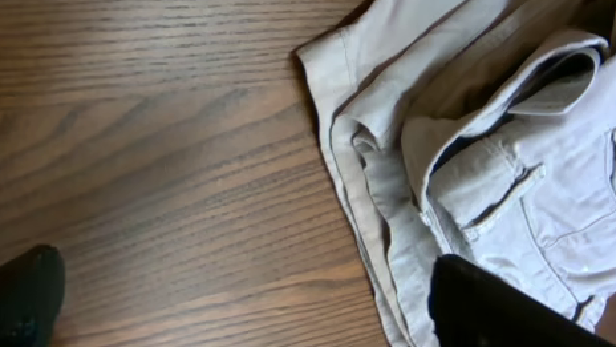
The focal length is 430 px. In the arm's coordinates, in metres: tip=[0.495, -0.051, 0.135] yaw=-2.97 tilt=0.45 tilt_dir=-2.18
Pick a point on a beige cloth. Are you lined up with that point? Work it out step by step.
Beige cloth: pixel (485, 144)
Going straight down, the gripper lands at: (161, 144)
Gap right in the picture ≈ 0.171 m
Gap up in the picture ≈ 0.000 m
Picture right, in the arm's axes = (cos(yaw), sin(yaw)) = (cos(-2.97), sin(-2.97)) = (-0.985, -0.171)
Picture up, in the arm's axes = (-sin(yaw), cos(yaw)) = (0.171, -0.985)
Move = gap right × picture right + gap up × picture up = 0.171 × (-0.985, -0.171) + 0.000 × (0.171, -0.985) = (-0.168, -0.029) m
New position = tip + move = (0.495, -0.051) + (-0.168, -0.029) = (0.327, -0.080) m
Distance to move = √((-0.168)² + (-0.029)²) = 0.170 m
Lined up (within 0.02 m)? 0.170 ≥ 0.02, so no
